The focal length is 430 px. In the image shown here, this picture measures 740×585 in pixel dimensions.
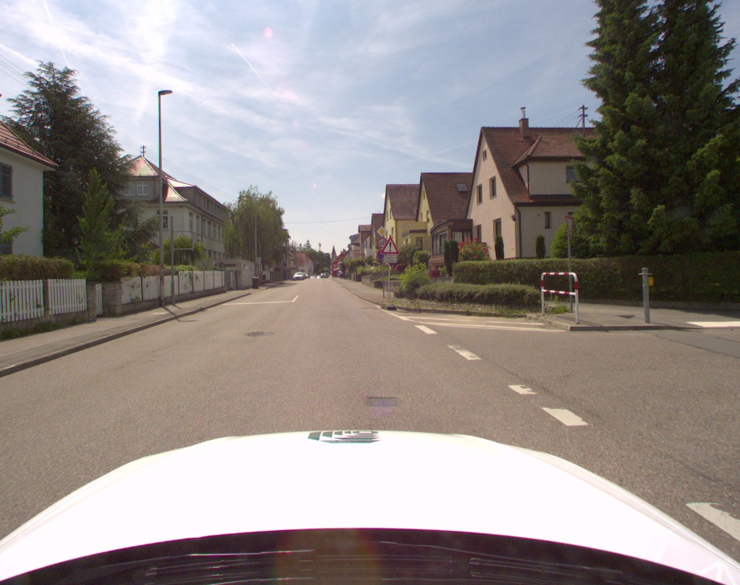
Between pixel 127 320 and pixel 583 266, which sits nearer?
pixel 127 320

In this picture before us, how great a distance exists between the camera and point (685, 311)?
12800 mm

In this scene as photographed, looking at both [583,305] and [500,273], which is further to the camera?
[500,273]

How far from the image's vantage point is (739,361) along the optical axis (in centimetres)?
686

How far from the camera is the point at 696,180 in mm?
13621

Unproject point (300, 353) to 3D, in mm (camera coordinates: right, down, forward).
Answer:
(-1313, 1108, 7928)

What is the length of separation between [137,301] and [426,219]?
1320 inches

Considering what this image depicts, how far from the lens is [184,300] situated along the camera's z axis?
22084 mm

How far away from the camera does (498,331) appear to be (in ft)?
33.6

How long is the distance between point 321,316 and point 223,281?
2038 cm

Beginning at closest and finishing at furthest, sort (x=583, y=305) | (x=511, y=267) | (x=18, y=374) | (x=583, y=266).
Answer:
(x=18, y=374), (x=583, y=305), (x=583, y=266), (x=511, y=267)

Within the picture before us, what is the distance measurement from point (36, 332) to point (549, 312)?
46.7 ft

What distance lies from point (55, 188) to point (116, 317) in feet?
43.1

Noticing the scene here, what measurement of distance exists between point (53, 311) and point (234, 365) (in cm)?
853

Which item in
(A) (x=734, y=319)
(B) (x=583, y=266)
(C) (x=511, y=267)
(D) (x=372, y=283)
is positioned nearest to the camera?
(A) (x=734, y=319)

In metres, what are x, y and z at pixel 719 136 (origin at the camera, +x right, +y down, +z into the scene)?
(9.32, -4.18, 12.11)

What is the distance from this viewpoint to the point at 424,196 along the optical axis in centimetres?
4643

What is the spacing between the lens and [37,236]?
1914 cm

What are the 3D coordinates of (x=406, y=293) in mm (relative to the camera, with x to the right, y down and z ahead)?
(1481, 29, 18886)

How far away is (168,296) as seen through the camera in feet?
66.5

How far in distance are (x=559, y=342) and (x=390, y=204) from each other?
5398 centimetres

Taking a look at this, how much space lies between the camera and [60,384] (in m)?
6.04

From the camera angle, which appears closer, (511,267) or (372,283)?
(511,267)
